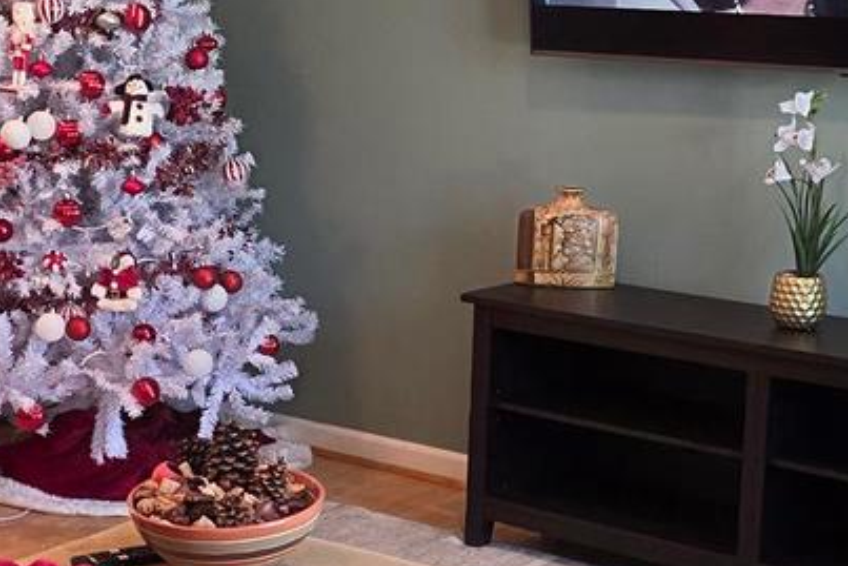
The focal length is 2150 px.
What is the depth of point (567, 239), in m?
4.824
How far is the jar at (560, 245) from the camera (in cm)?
488.4
